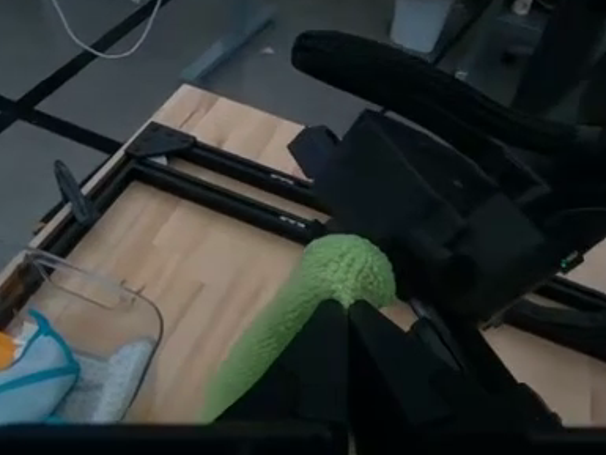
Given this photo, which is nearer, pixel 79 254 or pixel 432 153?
pixel 432 153

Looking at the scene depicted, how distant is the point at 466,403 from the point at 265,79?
2.177 metres

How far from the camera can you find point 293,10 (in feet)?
8.335

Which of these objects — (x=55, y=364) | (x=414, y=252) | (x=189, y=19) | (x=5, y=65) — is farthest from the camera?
(x=189, y=19)

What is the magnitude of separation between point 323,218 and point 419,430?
1.691ft

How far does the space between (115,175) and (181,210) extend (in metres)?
0.082

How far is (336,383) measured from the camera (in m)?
0.068

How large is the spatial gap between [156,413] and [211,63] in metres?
1.860

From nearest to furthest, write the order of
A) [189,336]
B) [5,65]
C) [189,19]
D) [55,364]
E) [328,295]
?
1. [328,295]
2. [55,364]
3. [189,336]
4. [5,65]
5. [189,19]

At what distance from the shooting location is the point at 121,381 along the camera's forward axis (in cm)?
33.3

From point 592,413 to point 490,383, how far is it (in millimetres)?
390

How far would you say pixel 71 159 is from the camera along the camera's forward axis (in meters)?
1.737

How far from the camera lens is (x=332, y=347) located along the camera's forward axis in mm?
80

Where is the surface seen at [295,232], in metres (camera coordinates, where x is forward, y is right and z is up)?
(0.551, -0.009, -0.005)

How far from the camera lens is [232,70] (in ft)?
7.011

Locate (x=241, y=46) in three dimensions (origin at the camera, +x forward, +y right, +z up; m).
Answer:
(2.247, -0.268, 0.790)

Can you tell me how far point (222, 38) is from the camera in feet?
7.106

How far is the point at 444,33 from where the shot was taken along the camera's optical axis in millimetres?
2499

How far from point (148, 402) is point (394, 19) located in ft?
8.009

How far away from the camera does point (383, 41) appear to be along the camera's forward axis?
8.193 feet

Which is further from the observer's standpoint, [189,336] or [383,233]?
[189,336]

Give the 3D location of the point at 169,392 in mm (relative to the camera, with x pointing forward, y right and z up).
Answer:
(430, -114, -141)

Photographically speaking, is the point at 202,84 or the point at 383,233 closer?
the point at 383,233
